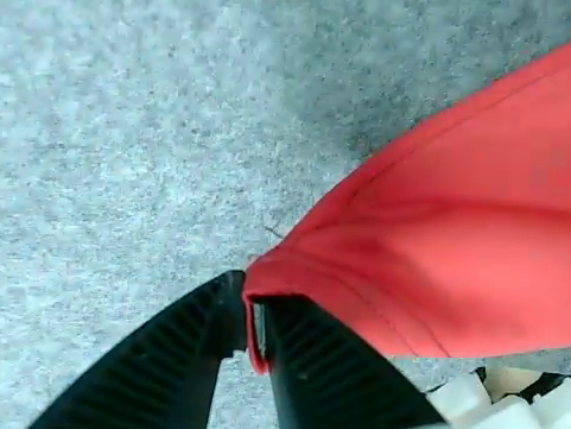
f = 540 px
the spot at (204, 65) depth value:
148 mm.
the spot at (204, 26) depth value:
142 mm.
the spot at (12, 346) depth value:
196 mm.
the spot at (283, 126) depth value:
161 mm.
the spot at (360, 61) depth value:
154 mm.
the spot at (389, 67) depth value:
156 mm.
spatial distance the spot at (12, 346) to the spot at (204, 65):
127 mm.
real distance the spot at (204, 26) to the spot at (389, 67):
54 mm.
